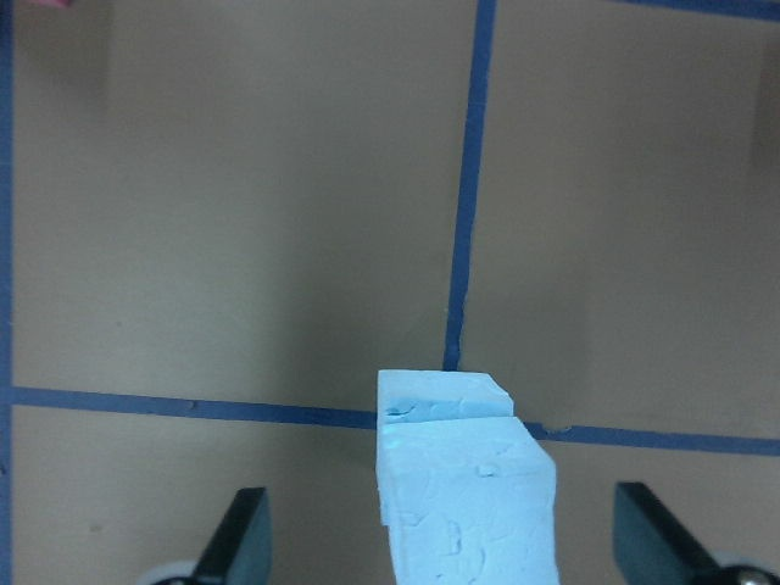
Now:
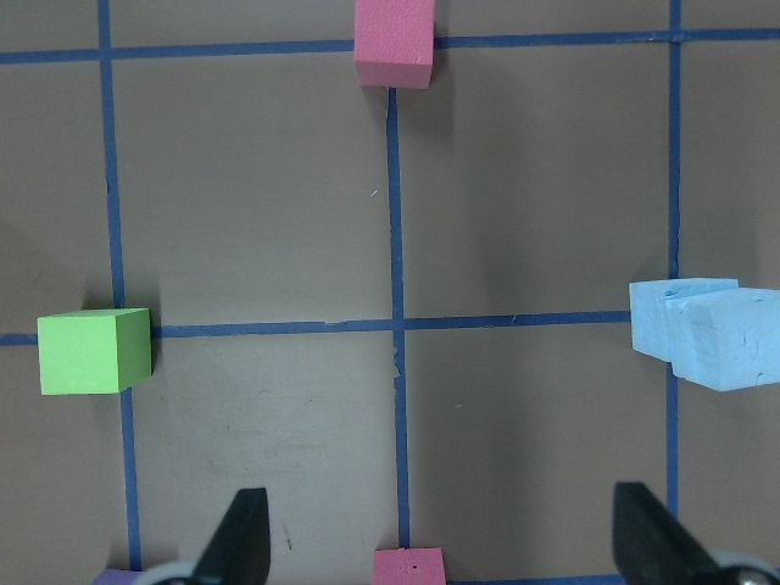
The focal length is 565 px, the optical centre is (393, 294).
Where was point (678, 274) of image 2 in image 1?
[457, 364]
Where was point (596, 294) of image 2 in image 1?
[326, 382]
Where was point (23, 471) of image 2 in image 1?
out of view
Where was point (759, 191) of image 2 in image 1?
[598, 251]
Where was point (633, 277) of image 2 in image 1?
[386, 361]
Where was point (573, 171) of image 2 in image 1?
[306, 183]
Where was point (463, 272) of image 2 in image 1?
[114, 324]
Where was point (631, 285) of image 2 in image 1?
[381, 374]
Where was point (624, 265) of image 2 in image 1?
[375, 341]
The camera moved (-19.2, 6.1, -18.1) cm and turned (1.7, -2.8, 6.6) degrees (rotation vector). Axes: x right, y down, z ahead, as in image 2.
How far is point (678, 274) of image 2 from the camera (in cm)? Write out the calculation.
In image 1: (457, 364)
Lens distortion: small
Without the rotation = (457, 364) rotated by (-1.7, 2.8, -6.6) degrees = (494, 372)
Shift in x = 494 - 678 = -184 px
Pixels from centre = 494 - 393 = 101 px
Depth = (focal length · move right - pixels from centre · move ahead) / shift = (565 · (-19.2) - 101 · (-18.1)) / (-184) = (-10848 - (-1828.1)) / (-184) = -9019.9 / (-184) = 49.0 cm
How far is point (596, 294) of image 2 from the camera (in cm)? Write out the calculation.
In image 1: (326, 382)
Lens distortion: small
Without the rotation = (326, 382) rotated by (-1.7, 2.8, -6.6) degrees = (365, 404)
Shift in x = 365 - 596 = -231 px
Pixels from centre = 365 - 393 = -28 px
Depth = (focal length · move right - pixels from centre · move ahead) / shift = (565 · (-19.2) - (-28) · (-18.1)) / (-231) = (-10848 - 506.8) / (-231) = -11354.8 / (-231) = 49.2 cm
